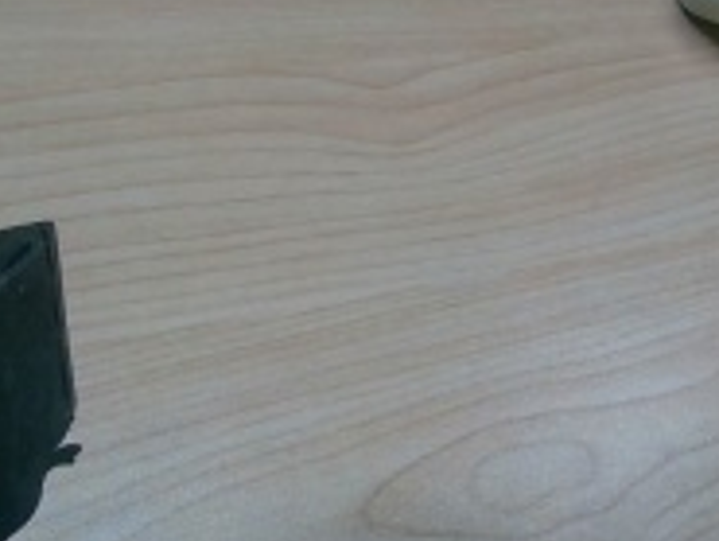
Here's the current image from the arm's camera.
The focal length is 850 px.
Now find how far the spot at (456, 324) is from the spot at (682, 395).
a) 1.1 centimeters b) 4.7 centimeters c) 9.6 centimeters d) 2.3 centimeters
b
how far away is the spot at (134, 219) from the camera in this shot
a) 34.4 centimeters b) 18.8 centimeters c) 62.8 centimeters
b
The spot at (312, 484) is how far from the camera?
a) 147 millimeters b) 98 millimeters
a
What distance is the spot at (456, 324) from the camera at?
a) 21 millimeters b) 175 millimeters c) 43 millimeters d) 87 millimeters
b
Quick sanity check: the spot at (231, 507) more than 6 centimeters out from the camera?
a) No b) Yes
b
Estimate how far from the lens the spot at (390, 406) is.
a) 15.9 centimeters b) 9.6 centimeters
a
